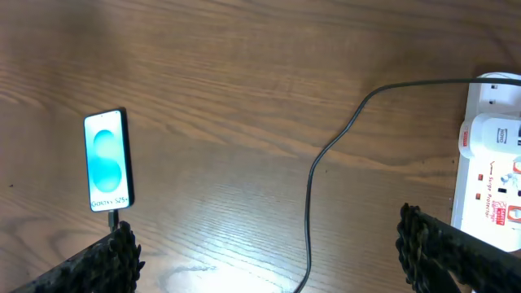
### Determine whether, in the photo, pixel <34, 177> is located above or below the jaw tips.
Pixel <34, 177> appears above the jaw tips in the photo.

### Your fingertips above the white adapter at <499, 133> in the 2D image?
No.

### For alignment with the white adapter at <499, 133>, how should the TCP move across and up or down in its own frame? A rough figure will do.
Go 250 mm to the right and 31 mm down.

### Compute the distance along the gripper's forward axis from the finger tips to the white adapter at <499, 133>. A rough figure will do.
Close to 183 mm.

